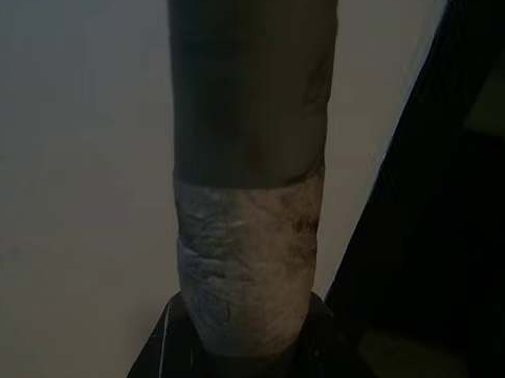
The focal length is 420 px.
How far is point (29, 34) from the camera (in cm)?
27.8
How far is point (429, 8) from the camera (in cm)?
22.6
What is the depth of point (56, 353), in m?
0.380
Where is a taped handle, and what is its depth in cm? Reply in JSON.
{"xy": [250, 251], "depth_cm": 6.1}
